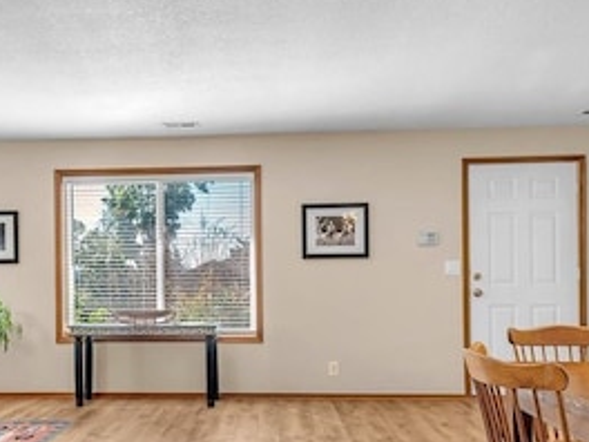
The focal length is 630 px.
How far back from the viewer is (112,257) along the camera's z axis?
566 centimetres

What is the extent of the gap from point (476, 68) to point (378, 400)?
2.84 m

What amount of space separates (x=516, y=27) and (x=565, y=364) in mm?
1933

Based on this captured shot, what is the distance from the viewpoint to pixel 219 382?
5471 millimetres

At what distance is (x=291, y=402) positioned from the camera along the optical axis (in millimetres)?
5264

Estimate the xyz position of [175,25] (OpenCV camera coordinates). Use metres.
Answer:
(-0.61, -0.96, 3.21)

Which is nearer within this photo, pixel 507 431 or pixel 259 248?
pixel 507 431

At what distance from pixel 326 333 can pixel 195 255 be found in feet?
4.53

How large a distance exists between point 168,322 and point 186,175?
1.34 meters

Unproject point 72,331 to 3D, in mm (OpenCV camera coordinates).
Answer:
(-1933, 963, 5210)

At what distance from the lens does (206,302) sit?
5637 millimetres

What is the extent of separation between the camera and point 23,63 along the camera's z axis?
143 inches

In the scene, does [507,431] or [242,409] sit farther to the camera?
[242,409]

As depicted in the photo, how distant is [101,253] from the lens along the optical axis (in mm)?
5666

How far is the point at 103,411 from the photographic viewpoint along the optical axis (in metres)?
4.83

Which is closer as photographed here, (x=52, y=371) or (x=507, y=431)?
(x=507, y=431)

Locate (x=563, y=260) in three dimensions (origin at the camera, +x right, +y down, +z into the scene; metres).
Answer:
(2.29, 0.37, 5.69)

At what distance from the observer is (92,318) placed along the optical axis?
5.58m

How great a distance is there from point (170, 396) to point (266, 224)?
176 centimetres

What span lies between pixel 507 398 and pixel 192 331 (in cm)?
380

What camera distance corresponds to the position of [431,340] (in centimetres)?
559
